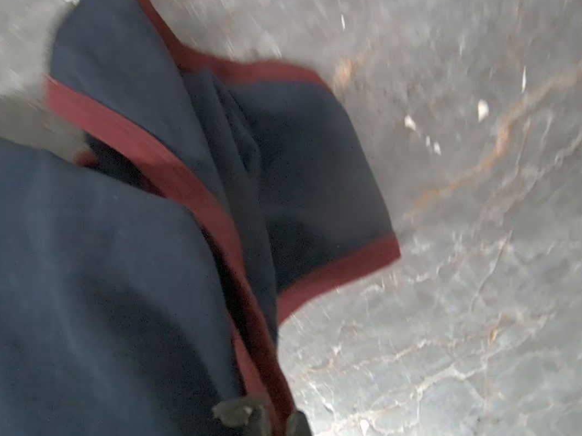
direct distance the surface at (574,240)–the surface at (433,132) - 0.106 metres.
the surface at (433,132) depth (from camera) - 0.250 metres.
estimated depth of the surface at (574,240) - 0.232 metres.
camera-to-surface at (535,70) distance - 0.250 metres.
